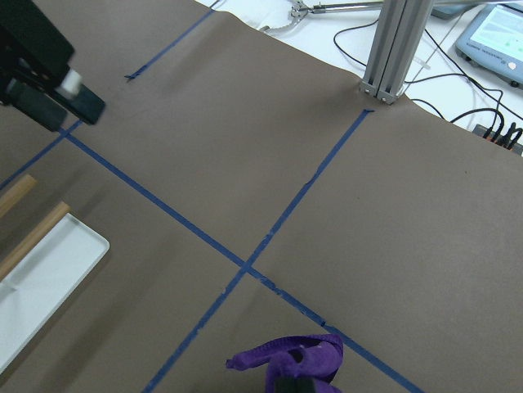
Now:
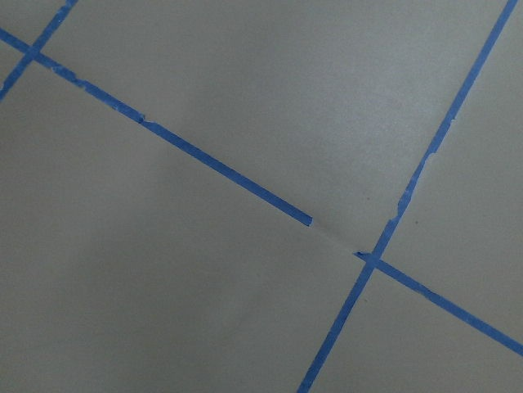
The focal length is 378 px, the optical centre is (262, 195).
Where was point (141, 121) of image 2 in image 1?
[323, 325]
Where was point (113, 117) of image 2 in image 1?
[302, 320]
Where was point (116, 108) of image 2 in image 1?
[304, 313]
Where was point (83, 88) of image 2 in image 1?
[280, 295]
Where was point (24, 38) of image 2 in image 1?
[241, 255]
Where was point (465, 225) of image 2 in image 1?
out of view
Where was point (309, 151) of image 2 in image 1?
[461, 360]
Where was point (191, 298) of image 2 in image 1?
out of view
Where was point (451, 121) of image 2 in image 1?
out of view
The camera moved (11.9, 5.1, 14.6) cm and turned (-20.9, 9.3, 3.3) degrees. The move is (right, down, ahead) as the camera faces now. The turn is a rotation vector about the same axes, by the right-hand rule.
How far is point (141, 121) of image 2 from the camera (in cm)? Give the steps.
In image 1: (323, 325)
Lens distortion: small
Without the rotation = (323, 325) rotated by (20.9, -9.3, -3.3) degrees = (262, 180)
Parallax in x = 262 - 141 = 121 px
Pixels from centre = 262 - 262 = 0 px
Depth = (focal length · move right - pixels from centre · move ahead) / parallax = (378 · 11.9 - 0 · 14.6) / 121 = (4498.2 - 0) / 121 = 4498.2 / 121 = 37.2 cm
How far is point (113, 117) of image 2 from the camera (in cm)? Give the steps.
In image 1: (302, 320)
Lens distortion: small
Without the rotation = (302, 320) rotated by (20.9, -9.3, -3.3) degrees = (242, 177)
Parallax in x = 242 - 113 = 129 px
Pixels from centre = 242 - 262 = -20 px
Depth = (focal length · move right - pixels from centre · move ahead) / parallax = (378 · 11.9 - (-20) · 14.6) / 129 = (4498.2 - (-292)) / 129 = 4790.2 / 129 = 37.1 cm
